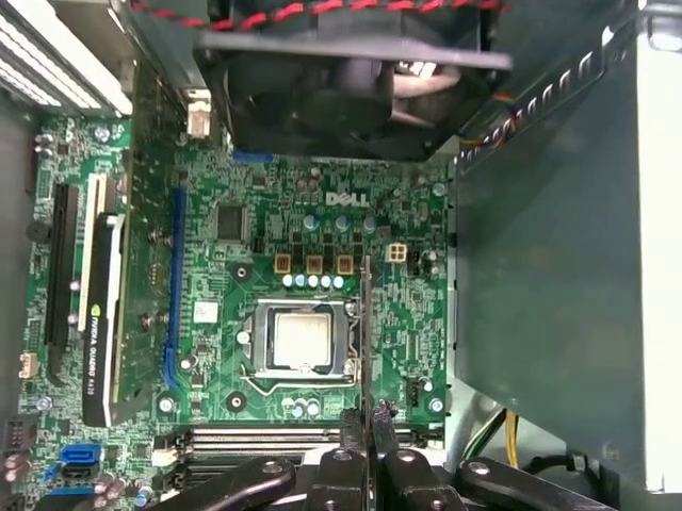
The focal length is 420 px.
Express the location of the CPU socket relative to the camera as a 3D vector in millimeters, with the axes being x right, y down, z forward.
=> (-23, 44, 245)
